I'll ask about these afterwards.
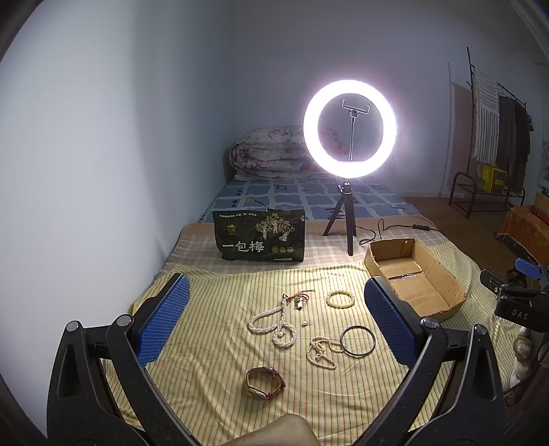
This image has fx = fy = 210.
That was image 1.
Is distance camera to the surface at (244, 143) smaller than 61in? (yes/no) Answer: Yes.
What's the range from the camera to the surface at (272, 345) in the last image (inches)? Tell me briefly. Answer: It's 13.1in away.
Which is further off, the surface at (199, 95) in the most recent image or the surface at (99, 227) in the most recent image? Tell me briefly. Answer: It's the surface at (199, 95) in the most recent image.
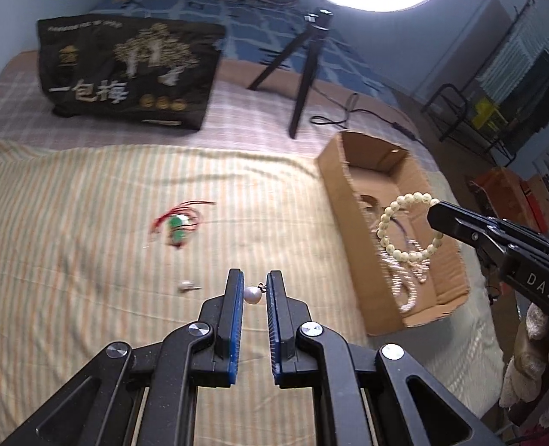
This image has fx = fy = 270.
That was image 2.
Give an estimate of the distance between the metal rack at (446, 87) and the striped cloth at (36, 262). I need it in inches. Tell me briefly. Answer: Close to 90.6in.
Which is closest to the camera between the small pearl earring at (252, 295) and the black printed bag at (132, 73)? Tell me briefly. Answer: The small pearl earring is closest.
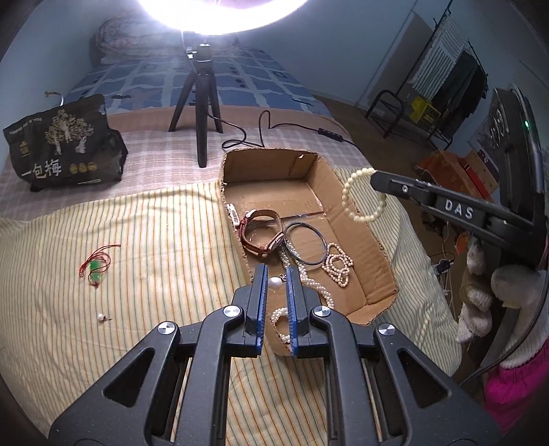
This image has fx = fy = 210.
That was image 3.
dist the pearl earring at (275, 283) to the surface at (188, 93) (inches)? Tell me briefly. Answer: 13.3in or so.
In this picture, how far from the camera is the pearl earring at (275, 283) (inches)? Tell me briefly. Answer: About 9.8in from the camera.
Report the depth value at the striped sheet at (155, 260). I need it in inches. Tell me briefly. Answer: It's 8.9in away.
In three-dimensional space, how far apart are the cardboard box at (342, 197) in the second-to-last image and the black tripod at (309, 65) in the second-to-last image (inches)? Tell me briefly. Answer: About 7.9in.
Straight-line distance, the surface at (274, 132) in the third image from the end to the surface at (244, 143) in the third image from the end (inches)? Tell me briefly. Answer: It's about 7.8in.
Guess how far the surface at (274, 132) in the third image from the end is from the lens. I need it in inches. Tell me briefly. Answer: It's roughly 48.6in from the lens.
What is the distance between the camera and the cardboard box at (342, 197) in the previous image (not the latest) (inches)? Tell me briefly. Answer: 12.3in.
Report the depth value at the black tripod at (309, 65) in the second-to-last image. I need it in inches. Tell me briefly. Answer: 13.2in from the camera.
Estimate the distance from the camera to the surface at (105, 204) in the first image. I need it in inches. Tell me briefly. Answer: 13.0in.
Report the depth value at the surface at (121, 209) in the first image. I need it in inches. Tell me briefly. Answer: The depth is 15.3in.
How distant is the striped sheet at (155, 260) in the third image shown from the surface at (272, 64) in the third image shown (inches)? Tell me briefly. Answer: Around 44.5in, point to point.
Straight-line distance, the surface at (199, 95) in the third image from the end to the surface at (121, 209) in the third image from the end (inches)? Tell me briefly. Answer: I get 26.3in.
